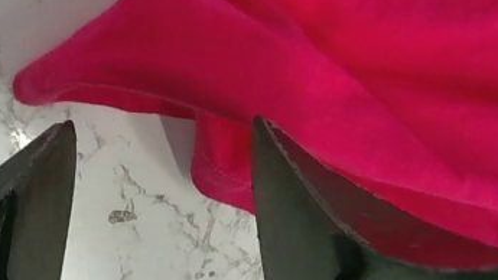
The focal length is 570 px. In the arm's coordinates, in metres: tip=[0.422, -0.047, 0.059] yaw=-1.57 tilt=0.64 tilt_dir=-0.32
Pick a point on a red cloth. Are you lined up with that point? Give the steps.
Red cloth: at (426, 38)
Where the gripper would land if it went straight down: (145, 106)
Gap right in the image ≈ 0.111 m
Gap up in the image ≈ 0.010 m
Image right, in the arm's axes = (cos(yaw), sin(yaw)) = (cos(-1.57), sin(-1.57)) = (0.001, -1.000)
Image up, in the arm's axes = (-sin(yaw), cos(yaw)) = (1.000, 0.001)
Move = gap right * image right + gap up * image up = 0.111 * (0.001, -1.000) + 0.010 * (1.000, 0.001) = (0.010, -0.111) m
New position = tip + move = (0.422, -0.047) + (0.010, -0.111) = (0.432, -0.158) m
Length of the move = sqrt(0.010^2 + (-0.111)^2) = 0.111 m
Lined up (within 0.02 m)? 0.111 >= 0.02, so no
